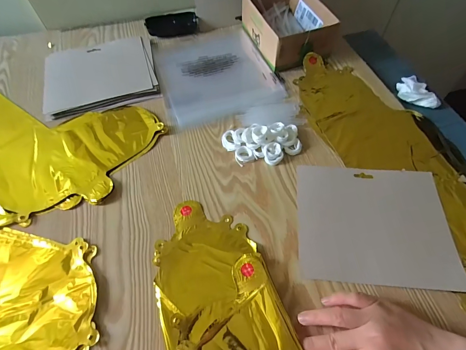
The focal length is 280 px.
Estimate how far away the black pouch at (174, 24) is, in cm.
61.6
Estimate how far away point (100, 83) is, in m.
0.527
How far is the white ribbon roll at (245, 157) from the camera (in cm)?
42.7
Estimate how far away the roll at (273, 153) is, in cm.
42.1
